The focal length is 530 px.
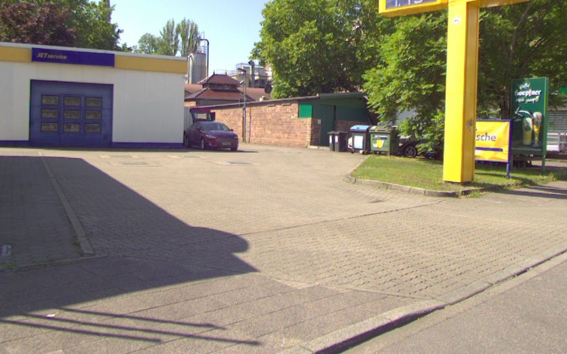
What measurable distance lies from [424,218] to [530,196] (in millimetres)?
5184

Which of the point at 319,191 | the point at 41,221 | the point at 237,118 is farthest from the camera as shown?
the point at 237,118

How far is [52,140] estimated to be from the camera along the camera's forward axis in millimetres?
23483

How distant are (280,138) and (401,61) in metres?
17.5

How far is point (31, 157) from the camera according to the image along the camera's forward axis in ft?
56.1

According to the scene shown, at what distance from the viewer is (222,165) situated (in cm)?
1746

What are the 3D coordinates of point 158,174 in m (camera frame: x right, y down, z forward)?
(-3.38, -0.05, 14.05)

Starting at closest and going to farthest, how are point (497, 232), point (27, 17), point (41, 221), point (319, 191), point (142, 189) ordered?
1. point (41, 221)
2. point (497, 232)
3. point (142, 189)
4. point (319, 191)
5. point (27, 17)

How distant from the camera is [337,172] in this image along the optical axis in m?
17.0

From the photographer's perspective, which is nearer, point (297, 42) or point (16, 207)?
point (16, 207)

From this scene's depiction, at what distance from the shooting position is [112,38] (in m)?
45.1

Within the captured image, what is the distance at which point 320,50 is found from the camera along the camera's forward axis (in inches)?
1381

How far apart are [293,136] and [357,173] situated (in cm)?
2024

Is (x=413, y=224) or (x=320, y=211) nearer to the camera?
(x=413, y=224)

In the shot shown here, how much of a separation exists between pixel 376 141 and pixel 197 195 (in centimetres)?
1630

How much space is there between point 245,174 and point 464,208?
6483mm

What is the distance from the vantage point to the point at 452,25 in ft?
45.4

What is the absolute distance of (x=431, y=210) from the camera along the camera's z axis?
10.3m

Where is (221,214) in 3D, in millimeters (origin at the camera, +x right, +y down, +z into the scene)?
(-1022, 587, 8589)

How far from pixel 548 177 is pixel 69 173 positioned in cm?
1451

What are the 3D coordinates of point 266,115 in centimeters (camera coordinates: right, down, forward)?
(-125, -436, 3857)

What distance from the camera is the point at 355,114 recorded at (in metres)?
37.4

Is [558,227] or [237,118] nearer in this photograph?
[558,227]
